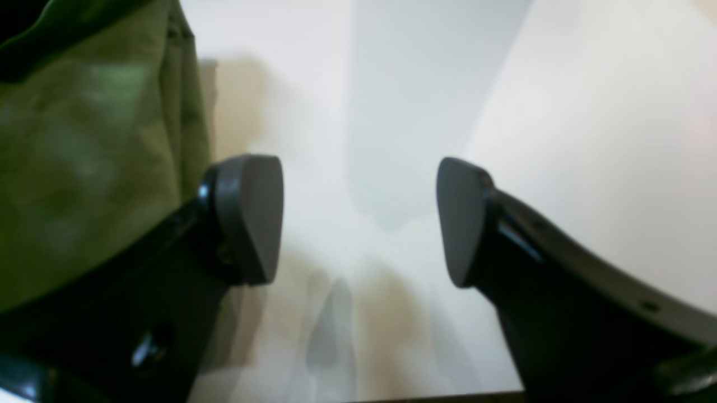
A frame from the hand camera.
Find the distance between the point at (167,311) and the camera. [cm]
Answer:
6.5 centimeters
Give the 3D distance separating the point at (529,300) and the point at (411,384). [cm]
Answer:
14.1 centimeters
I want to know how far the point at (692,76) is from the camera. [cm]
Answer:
24.9 centimeters
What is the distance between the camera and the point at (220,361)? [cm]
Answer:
16.3 centimeters
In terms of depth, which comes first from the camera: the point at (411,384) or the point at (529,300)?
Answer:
the point at (529,300)
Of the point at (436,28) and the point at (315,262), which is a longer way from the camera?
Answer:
the point at (436,28)
